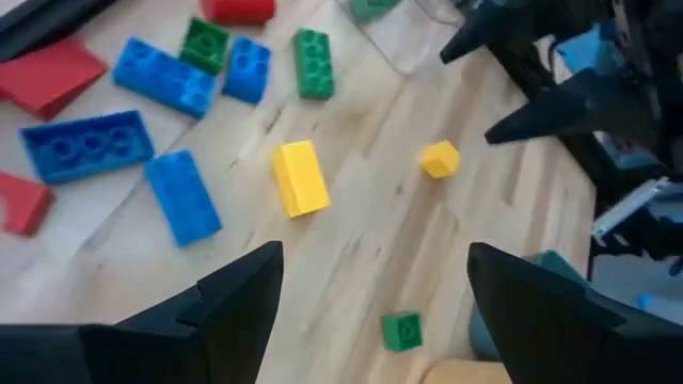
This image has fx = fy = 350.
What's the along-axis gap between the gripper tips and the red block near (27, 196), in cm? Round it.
8 centimeters.
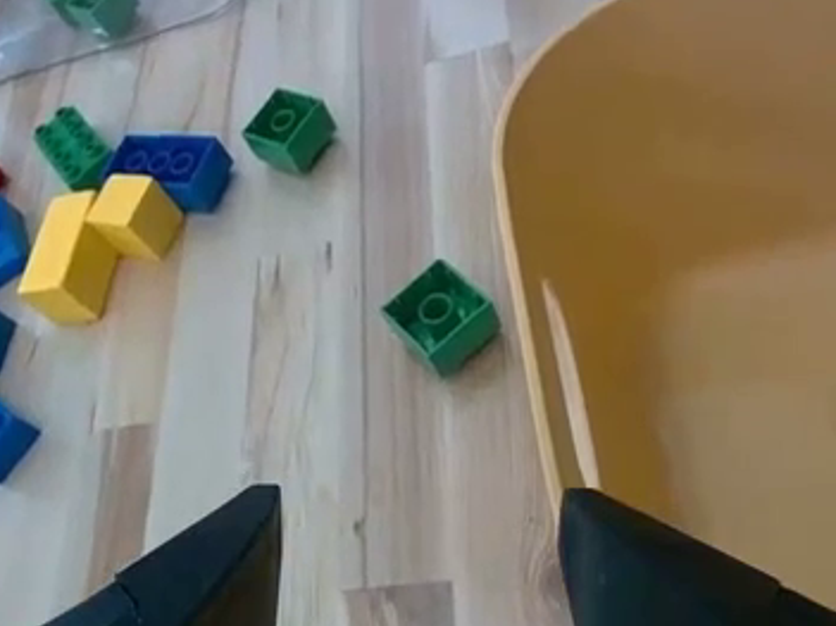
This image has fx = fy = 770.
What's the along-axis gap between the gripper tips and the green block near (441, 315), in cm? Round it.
20 centimeters.
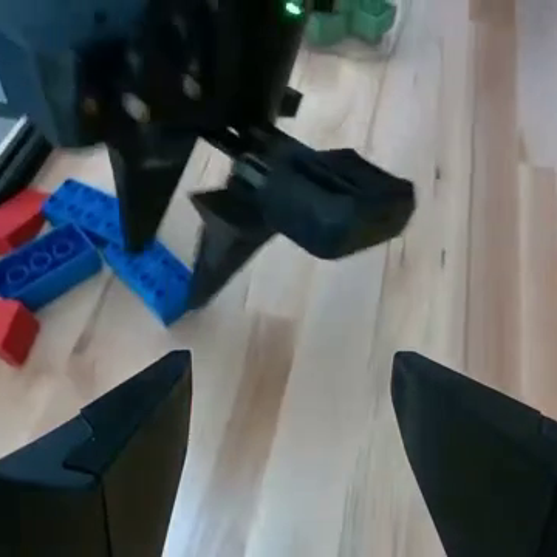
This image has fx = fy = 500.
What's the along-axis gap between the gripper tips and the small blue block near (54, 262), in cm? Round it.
21 centimeters.
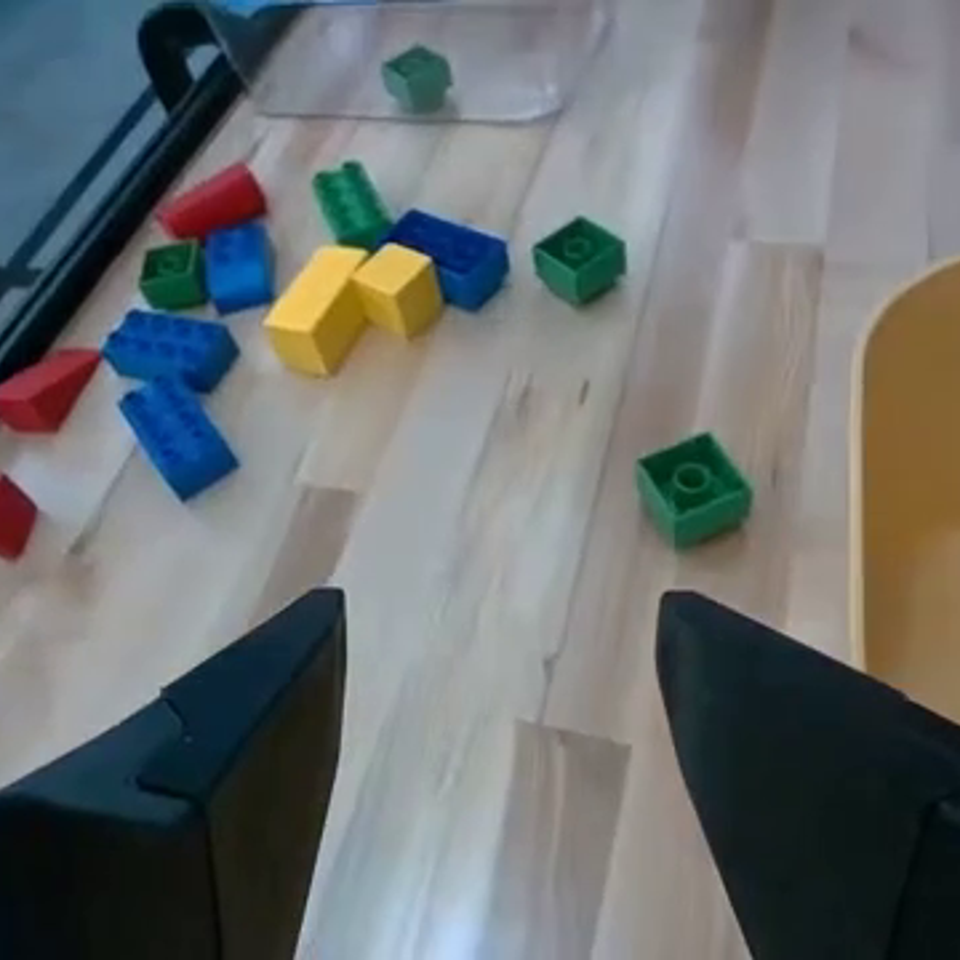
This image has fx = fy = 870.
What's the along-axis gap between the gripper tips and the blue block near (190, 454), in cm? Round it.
27 centimeters.
